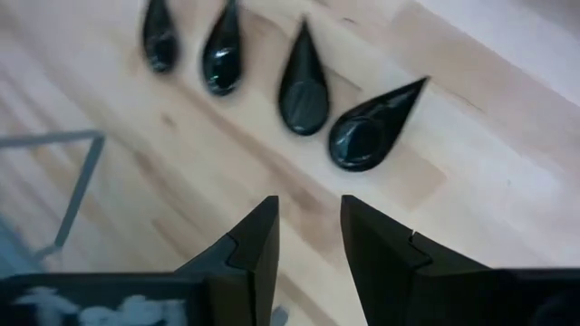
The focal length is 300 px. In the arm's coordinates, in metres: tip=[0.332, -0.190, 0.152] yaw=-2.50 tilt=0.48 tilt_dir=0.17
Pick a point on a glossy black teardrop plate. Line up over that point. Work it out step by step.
Glossy black teardrop plate: at (367, 128)
Spot straight below the gripper: (376, 160)
Gap right in the picture ≈ -0.008 m
Gap up in the picture ≈ 0.026 m
Picture right, in the arm's axes = (cos(yaw), sin(yaw)) = (cos(-2.50), sin(-2.50)) = (-0.801, -0.598)
Picture up, in the arm's axes = (-sin(yaw), cos(yaw)) = (0.598, -0.801)
Move = gap right × picture right + gap up × picture up = -0.008 × (-0.801, -0.598) + 0.026 × (0.598, -0.801) = (0.022, -0.016) m
Goal = tip + move = (0.332, -0.190) + (0.022, -0.016) = (0.354, -0.206) m
Distance to move = √(0.022² + (-0.016)²) = 0.027 m
Lined up to begin with (within 0.02 m)? 0.027 ≥ 0.02, so no
